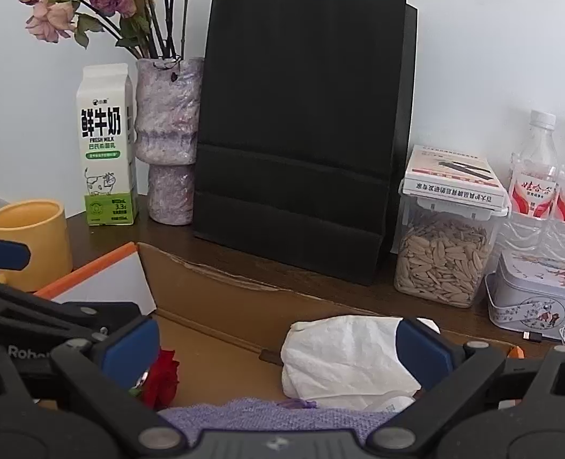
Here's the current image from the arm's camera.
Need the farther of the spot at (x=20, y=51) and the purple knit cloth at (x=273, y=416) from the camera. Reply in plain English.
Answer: The farther one is the spot at (x=20, y=51).
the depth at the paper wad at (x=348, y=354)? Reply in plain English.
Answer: About 27.1 centimetres.
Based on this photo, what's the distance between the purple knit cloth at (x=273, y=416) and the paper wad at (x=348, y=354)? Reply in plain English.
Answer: Just about 8.7 centimetres.
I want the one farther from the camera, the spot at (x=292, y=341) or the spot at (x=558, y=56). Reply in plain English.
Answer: That's the spot at (x=558, y=56).
